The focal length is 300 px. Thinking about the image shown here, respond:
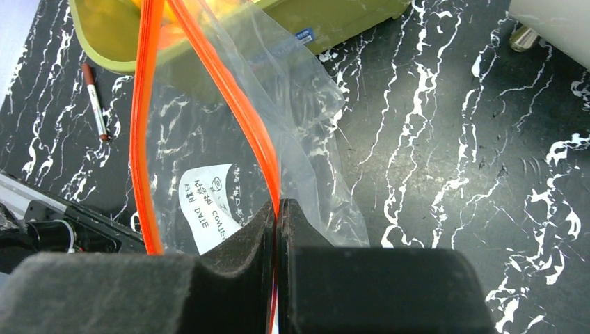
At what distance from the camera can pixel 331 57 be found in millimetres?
396

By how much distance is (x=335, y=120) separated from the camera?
0.385 m

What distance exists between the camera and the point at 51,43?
1.778 feet

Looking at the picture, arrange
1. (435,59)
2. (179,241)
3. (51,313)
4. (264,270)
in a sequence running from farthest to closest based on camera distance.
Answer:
(179,241) → (435,59) → (264,270) → (51,313)

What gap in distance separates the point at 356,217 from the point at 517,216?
170mm

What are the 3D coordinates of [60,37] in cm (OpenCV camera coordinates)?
(-42.3, -23.8, 53.7)

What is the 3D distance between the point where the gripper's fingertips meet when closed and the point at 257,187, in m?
0.242

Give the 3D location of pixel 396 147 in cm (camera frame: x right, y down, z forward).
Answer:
(12.2, -2.7, 36.1)

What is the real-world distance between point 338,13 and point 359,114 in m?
0.118

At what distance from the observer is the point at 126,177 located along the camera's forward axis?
46.1 centimetres

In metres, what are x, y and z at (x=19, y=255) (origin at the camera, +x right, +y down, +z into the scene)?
(-0.344, 0.107, 0.373)

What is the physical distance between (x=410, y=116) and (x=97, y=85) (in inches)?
19.46

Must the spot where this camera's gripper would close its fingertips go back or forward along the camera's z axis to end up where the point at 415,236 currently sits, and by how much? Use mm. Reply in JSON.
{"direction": "forward", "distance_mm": 194}

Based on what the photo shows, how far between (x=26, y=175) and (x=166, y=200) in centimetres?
31.8

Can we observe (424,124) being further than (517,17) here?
Yes

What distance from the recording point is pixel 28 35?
560 mm

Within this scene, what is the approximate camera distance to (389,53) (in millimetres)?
377

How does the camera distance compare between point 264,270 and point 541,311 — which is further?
point 541,311

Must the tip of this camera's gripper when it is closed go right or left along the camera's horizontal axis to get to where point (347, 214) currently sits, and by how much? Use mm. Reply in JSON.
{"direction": "right", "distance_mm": 71}

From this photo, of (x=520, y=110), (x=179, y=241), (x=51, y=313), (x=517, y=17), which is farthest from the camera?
(x=179, y=241)

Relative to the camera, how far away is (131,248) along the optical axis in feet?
1.444

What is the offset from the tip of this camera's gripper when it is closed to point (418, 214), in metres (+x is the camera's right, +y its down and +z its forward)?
(0.150, 0.034, 0.196)

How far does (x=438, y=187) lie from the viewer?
34.3 centimetres

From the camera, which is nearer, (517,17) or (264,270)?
(264,270)

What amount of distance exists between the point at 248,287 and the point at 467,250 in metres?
0.336

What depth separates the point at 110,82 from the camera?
0.492 metres

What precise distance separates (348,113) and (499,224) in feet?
0.686
